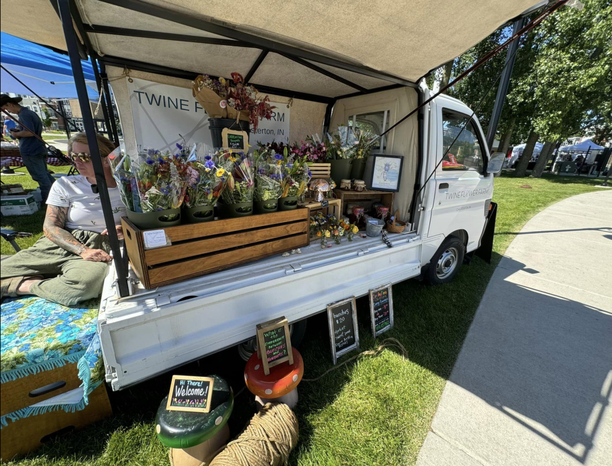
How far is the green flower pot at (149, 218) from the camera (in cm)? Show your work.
Edge pixels: (128, 219), (180, 218)
Actual size ≈ 30.6 cm
Size in the image = √((180 − 128)² + (219 − 218)²) = 52 px
Focal length ≈ 270 px
Distance from the camera = focal length × actual size / size in the image = 270 × 30.6 / 52 = 158.9 cm
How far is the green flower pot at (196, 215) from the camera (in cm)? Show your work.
Edge pixels: (182, 213), (214, 212)
Actual size ≈ 20.3 cm
Size in the image = √((214 − 182)² + (213 − 212)²) = 32 px
Distance from the camera = focal length × actual size / size in the image = 270 × 20.3 / 32 = 171.3 cm
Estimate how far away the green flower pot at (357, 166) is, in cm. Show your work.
Edge pixels: (359, 158), (356, 179)
Actual size ≈ 23.9 cm
Size in the image = √((359 − 356)² + (179 − 158)²) = 21 px
Distance from the camera = focal length × actual size / size in the image = 270 × 23.9 / 21 = 307.3 cm
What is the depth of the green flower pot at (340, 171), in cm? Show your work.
Edge pixels: (338, 159), (338, 184)
Actual size ≈ 28.1 cm
Size in the image = 184 − 159 = 25 px
Distance from the camera = focal length × actual size / size in the image = 270 × 28.1 / 25 = 303.5 cm
